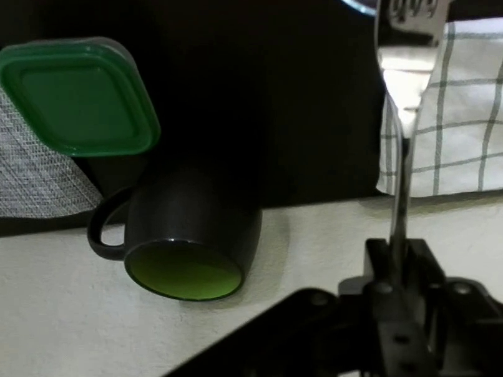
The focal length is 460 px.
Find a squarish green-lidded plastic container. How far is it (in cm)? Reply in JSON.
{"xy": [77, 101], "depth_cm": 30.7}
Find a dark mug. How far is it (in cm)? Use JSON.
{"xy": [190, 213], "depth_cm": 32.0}
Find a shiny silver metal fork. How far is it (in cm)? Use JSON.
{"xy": [405, 107], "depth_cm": 16.3}
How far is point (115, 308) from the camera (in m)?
0.419
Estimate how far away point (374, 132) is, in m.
0.374
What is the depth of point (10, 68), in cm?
28.5
